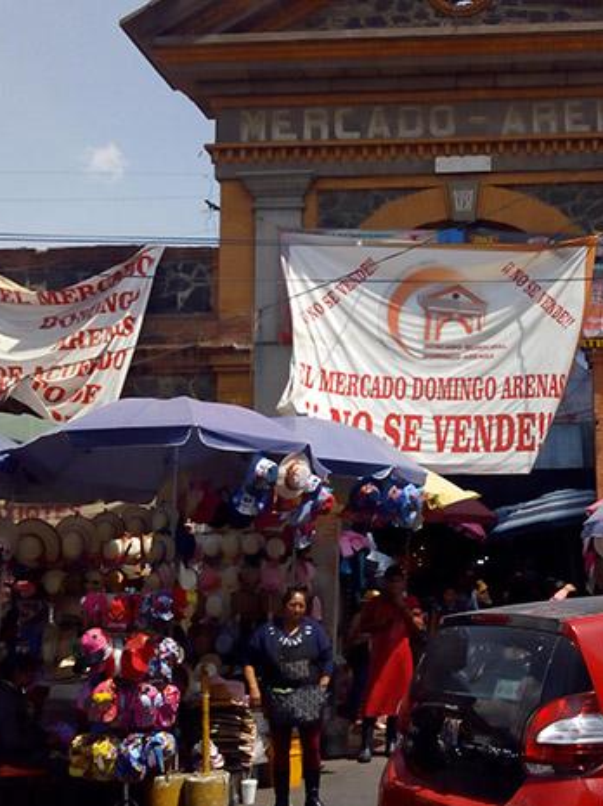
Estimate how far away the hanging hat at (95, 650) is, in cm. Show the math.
Endpoints: (95, 627), (95, 666)
Real size ≈ 26.8 cm
Size in the image = 666 - 627 = 39 px
Focal length ≈ 1210 px
Depth = focal length × real size / size in the image = 1210 × 26.8 / 39 = 831.5 cm
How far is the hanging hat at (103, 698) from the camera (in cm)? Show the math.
Endpoints: (105, 679), (104, 724)
Real size ≈ 30.4 cm
Size in the image = √((105 - 104)² + (724 - 679)²) = 45 px
Depth = focal length × real size / size in the image = 1210 × 30.4 / 45 = 817.4 cm
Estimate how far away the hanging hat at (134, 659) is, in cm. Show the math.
Endpoints: (143, 631), (130, 680)
Real size ≈ 34.1 cm
Size in the image = √((143 - 130)² + (680 - 631)²) = 51 px
Depth = focal length × real size / size in the image = 1210 × 34.1 / 51 = 809.0 cm
